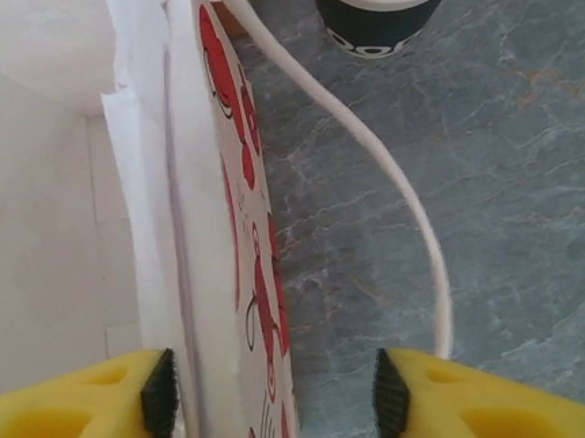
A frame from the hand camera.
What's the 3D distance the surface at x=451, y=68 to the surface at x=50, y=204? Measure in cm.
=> 24.3 cm
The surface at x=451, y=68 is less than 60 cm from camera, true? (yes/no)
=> yes
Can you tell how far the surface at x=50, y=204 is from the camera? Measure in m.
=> 0.273 m
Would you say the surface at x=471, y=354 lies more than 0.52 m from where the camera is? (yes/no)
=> no
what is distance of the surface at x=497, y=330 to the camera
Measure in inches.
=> 12.2 in
